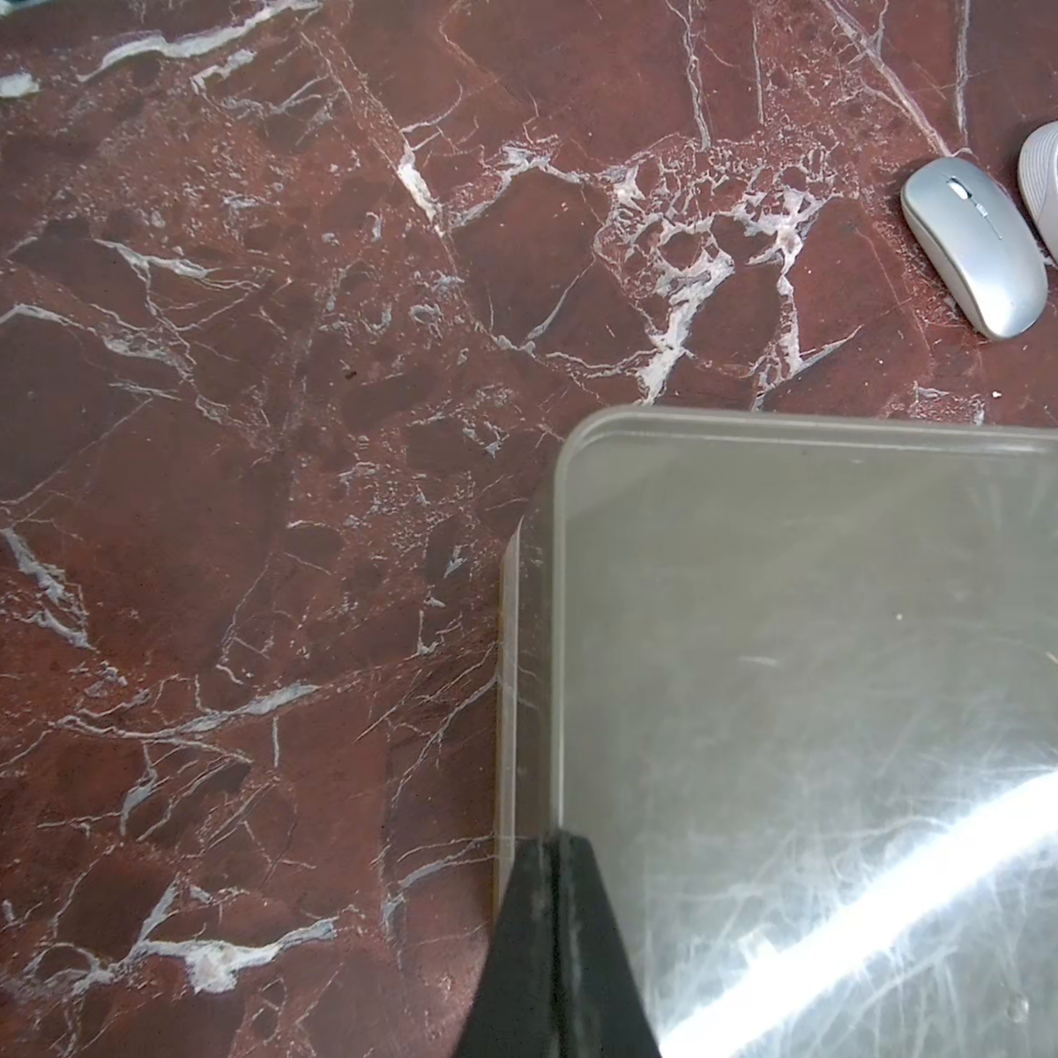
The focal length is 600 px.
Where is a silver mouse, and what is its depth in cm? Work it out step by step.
Location: (968, 226)
Edge pixels: (927, 163), (1031, 324)
Apparent size = sqrt((1031 - 927)^2 + (324 - 163)^2) = 192 px
Real size ≈ 11.1 cm
Distance = focal length * real size / apparent size = 600 * 11.1 / 192 = 34.7 cm
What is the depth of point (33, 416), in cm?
29.2
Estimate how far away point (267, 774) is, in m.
0.287
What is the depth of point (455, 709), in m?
0.302
